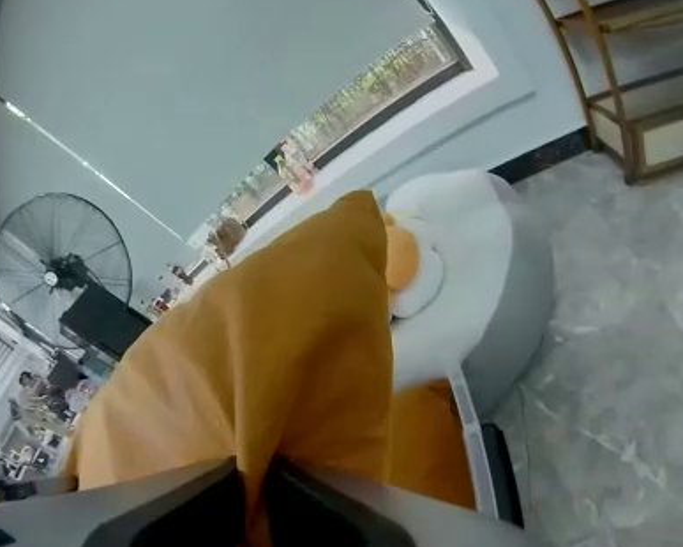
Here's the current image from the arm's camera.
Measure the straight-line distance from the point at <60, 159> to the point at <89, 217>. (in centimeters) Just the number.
94.4
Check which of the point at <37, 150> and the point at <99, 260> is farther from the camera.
point at <37, 150>
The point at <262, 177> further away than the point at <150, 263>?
No
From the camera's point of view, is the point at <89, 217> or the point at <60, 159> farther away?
point at <60, 159>
